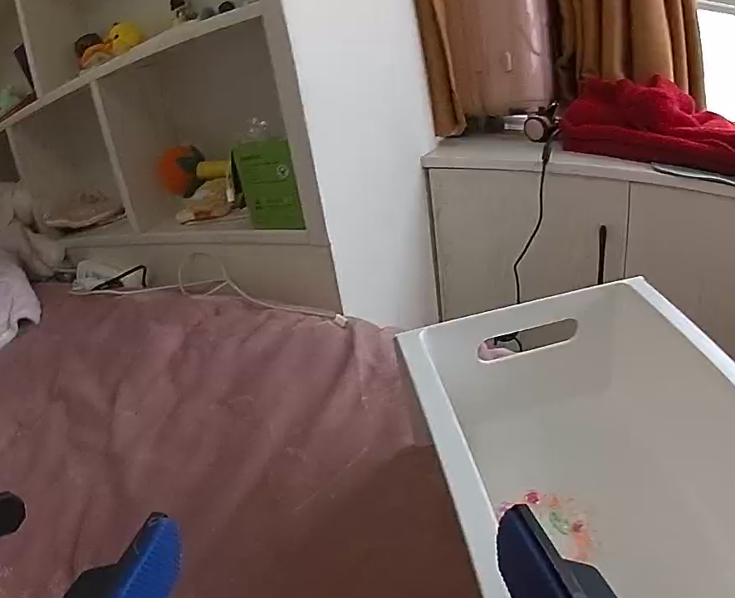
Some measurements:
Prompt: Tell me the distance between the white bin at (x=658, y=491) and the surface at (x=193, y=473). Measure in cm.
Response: 35.3

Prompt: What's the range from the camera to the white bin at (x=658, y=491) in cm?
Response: 28.4

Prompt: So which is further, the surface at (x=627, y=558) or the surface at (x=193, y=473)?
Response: surface at (x=193, y=473)

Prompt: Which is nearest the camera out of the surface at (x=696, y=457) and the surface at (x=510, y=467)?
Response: surface at (x=696, y=457)

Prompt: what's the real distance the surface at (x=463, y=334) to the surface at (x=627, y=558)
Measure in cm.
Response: 18.0

